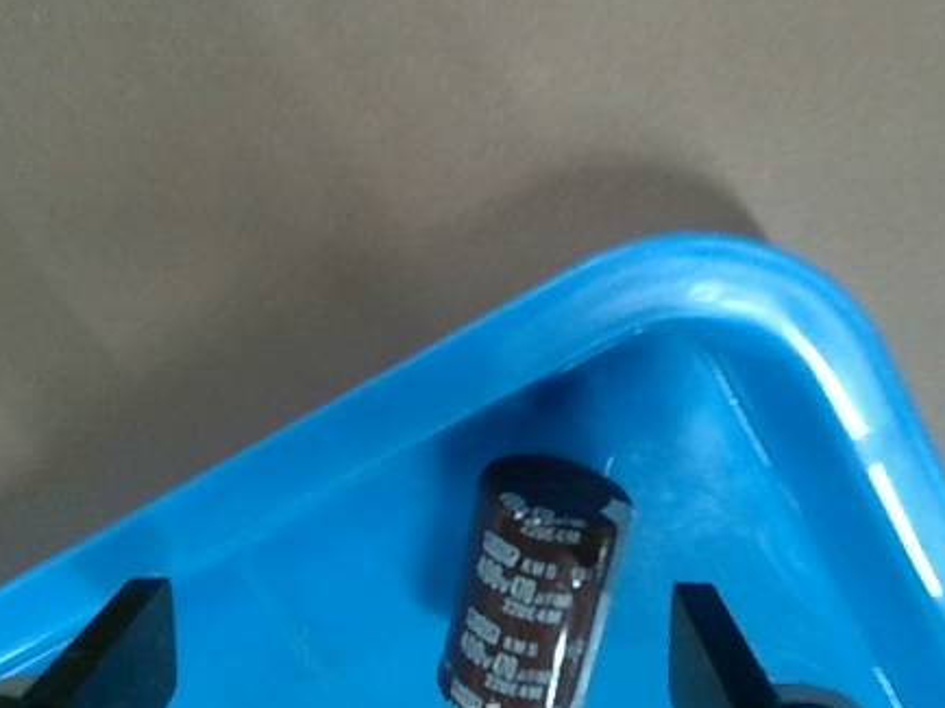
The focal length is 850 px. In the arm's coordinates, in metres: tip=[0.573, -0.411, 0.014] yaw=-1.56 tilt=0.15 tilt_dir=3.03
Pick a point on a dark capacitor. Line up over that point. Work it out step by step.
Dark capacitor: pixel (534, 595)
Where the gripper would land: (429, 573)
Error right in the picture ≈ 0.021 m
Error up in the picture ≈ 0.012 m (as if seen from straight overhead; perspective puts the point's pixel below the landing spot)
Picture right, in the arm's axes = (cos(yaw), sin(yaw)) = (cos(-1.56), sin(-1.56)) = (0.011, -1.000)
Picture up, in the arm's axes = (-sin(yaw), cos(yaw)) = (1.000, 0.011)
Move = error right × picture right + error up × picture up = 0.021 × (0.011, -1.000) + 0.012 × (1.000, 0.011) = (0.012, -0.021) m
New position = tip + move = (0.573, -0.411) + (0.012, -0.021) = (0.585, -0.432) m
Distance to move = √(0.012² + (-0.021)²) = 0.024 m
Lined up already (within 0.02 m)? 0.024 ≥ 0.02, so no
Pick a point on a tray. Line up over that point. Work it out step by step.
Tray: pixel (795, 323)
Where the gripper would land: (429, 573)
Error right in the picture ≈ 0.064 m
Error up in the picture ≈ 0.063 m
Picture right, in the arm's axes = (cos(yaw), sin(yaw)) = (cos(-1.56), sin(-1.56)) = (0.011, -1.000)
Picture up, in the arm's axes = (-sin(yaw), cos(yaw)) = (1.000, 0.011)
Move = error right × picture right + error up × picture up = 0.064 × (0.011, -1.000) + 0.063 × (1.000, 0.011) = (0.064, -0.063) m
New position = tip + move = (0.573, -0.411) + (0.064, -0.063) = (0.637, -0.474) m
Distance to move = √(0.064² + (-0.063)²) = 0.090 m
Lined up already (within 0.02 m)? 0.090 ≥ 0.02, so no
